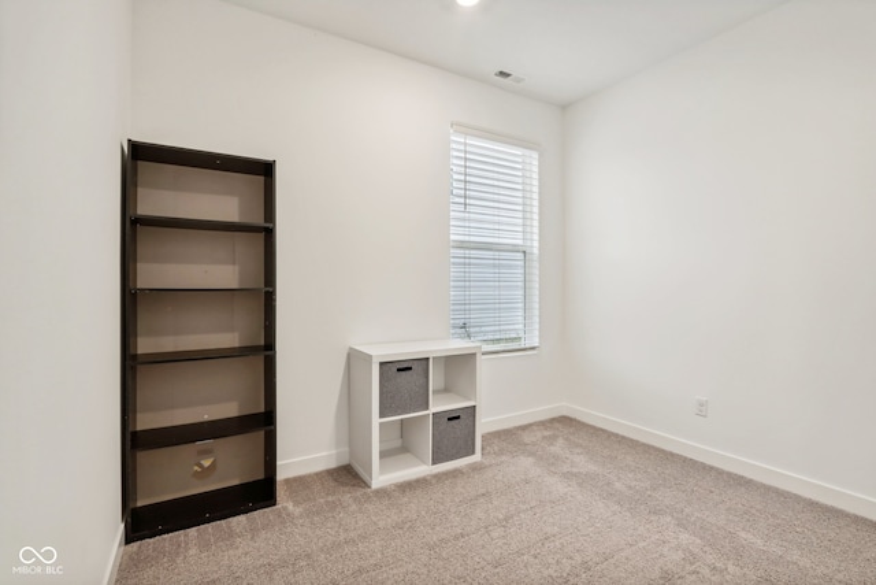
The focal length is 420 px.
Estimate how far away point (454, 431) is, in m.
2.720
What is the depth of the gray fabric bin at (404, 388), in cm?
255.1
